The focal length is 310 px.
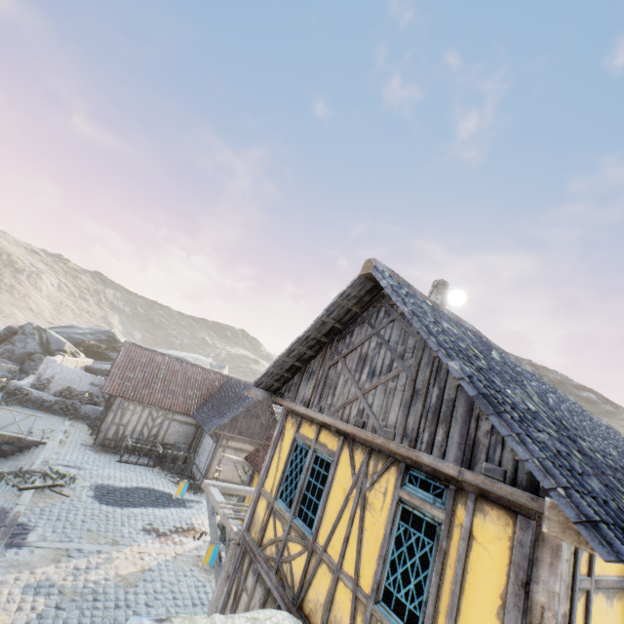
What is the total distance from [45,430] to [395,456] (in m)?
21.3

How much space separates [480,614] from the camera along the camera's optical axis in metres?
3.20

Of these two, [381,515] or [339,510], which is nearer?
[381,515]

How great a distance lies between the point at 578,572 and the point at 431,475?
1561 mm

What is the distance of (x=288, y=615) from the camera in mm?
4738

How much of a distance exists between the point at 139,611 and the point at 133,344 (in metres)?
16.5

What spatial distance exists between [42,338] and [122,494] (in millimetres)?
24914

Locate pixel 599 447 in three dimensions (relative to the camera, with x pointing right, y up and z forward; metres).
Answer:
(4.82, -2.27, 5.24)

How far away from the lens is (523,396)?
4445 millimetres

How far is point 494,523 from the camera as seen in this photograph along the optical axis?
11.2 ft

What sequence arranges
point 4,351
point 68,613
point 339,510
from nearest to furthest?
point 339,510
point 68,613
point 4,351

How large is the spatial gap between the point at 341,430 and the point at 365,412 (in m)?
0.84

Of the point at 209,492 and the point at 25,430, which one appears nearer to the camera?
the point at 209,492

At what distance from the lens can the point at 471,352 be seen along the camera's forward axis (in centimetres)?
473

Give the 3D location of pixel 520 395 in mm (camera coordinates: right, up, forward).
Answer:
(2974, -1191, 4457)

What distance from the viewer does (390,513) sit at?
4395 mm

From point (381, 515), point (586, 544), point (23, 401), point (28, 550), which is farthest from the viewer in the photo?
point (23, 401)

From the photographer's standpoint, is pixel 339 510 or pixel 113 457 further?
pixel 113 457

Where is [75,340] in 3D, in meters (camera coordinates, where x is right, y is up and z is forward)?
(-26.05, -3.17, 34.38)

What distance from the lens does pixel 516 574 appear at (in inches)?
121

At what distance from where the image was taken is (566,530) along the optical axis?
2293 millimetres

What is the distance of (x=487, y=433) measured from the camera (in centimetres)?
361

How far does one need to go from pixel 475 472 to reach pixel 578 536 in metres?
1.33
